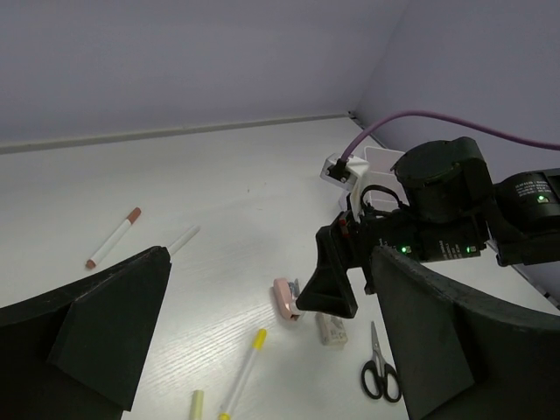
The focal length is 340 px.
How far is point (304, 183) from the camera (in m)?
0.728
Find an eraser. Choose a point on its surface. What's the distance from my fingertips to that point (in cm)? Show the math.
Where the fingertips would meet: pixel (269, 252), depth ≈ 14.9 cm
Eraser: pixel (331, 325), depth ≈ 49.2 cm
Ahead = object depth - fingertip depth = 49.2 - 14.9 = 34.3 cm
Right of the fingertips ≈ 7.6 cm
Down from the fingertips ≈ 14.4 cm
Total distance = √(ahead² + right² + down²) = √(34.3² + 7.6² + 14.4²) = 38.0 cm
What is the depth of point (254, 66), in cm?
75.6
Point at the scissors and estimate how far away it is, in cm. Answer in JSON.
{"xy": [378, 367], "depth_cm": 48.5}
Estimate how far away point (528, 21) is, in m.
0.665
